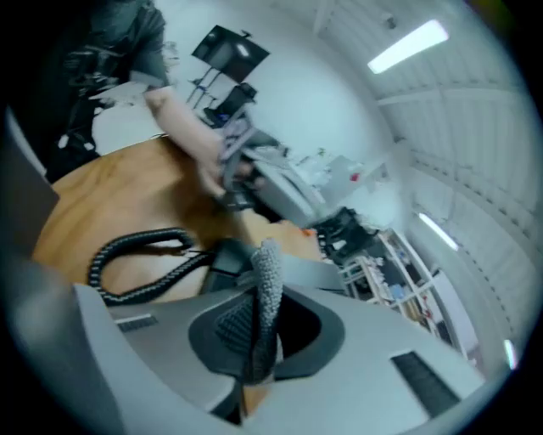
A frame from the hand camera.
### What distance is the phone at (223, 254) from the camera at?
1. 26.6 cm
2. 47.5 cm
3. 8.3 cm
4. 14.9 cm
4

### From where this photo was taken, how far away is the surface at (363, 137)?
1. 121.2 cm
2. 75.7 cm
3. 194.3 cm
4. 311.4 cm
3

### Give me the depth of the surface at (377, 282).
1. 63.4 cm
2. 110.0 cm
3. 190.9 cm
3

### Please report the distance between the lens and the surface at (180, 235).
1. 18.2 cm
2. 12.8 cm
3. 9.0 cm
2

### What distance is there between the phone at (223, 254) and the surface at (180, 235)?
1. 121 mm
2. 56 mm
2

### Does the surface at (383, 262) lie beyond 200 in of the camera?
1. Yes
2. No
2

